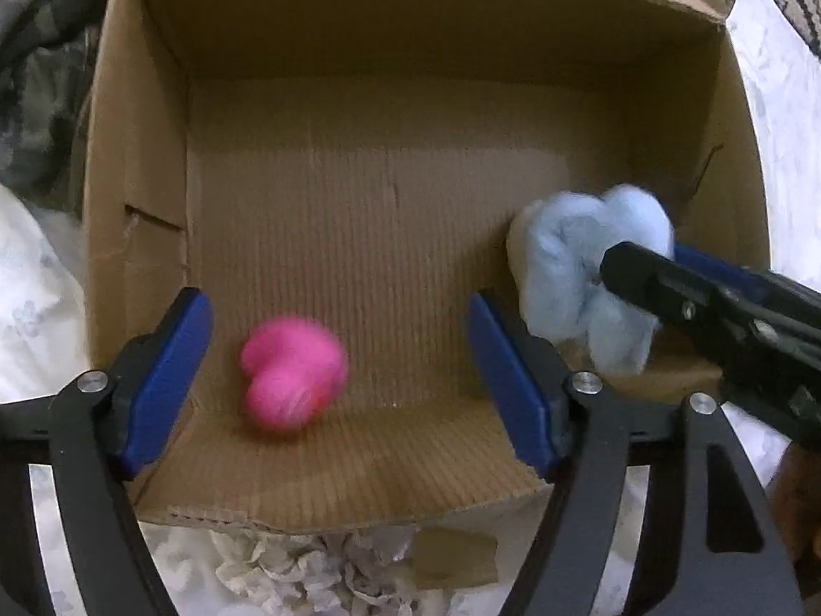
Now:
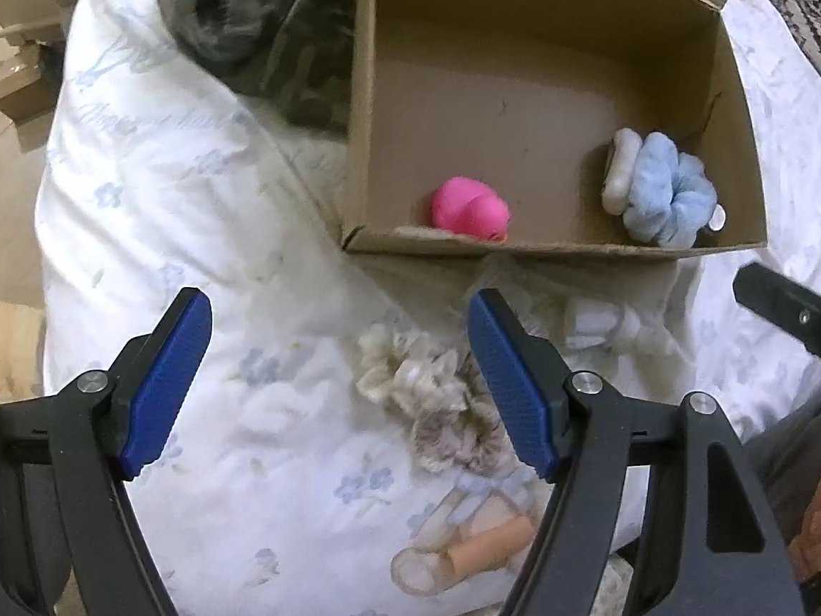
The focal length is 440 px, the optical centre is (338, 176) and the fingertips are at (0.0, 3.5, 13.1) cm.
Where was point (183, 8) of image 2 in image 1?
out of view
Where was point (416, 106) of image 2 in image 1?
[256, 214]
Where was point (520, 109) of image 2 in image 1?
[417, 190]
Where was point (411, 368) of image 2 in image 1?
[265, 595]
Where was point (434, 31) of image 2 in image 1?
[288, 92]
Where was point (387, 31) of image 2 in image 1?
[216, 105]
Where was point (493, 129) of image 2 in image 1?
[373, 232]
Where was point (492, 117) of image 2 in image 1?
[374, 210]
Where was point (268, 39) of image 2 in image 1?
[65, 149]
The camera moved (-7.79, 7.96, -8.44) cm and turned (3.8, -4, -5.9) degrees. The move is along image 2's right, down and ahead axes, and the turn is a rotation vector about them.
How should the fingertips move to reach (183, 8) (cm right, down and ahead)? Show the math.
Match in image 1: out of view, so can't triangulate
Estimated depth ≈ 27.3 cm
Right of the camera ≈ -10.7 cm
Down from the camera ≈ -11.6 cm
Offset = (right, down, depth) - fingertips = (-10.7, -11.6, 27.3) - (0.0, 3.5, 13.1) = (-10.7, -15.1, 14.2) cm
Would the fingertips close on that exact spot? no
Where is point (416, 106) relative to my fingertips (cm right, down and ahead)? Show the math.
Match in image 1: (256, 214)
Lens distortion: small
Without the rotation = (256, 214) rotated by (-3.8, 4, 5.9) degrees = (282, 236)
Parallax in x = 282 - 416 = -134 px
Pixels from centre = 282 - 338 = -56 px
Depth = (focal length · move right - pixels from centre · move ahead) / parallax = (440 · (-7.79) - (-56) · (-8.44)) / (-134) = (-3427.6 - 472.64) / (-134) = -3900.24 / (-134) = 29.1 cm
Right of the camera = (x - centre x) · depth / focal length = (416 - 338) · 29.1 / 440 = 5.2 cm
Down from the camera = (y - centre y) · depth / focal length = (106 - 176) · 29.1 / 440 = -4.6 cm
Offset = (right, down, depth) - fingertips = (5.2, -4.6, 29.1) - (0.0, 3.5, 13.1) = (5.2, -8.1, 16.0) cm
Would the fingertips close on that exact spot? no
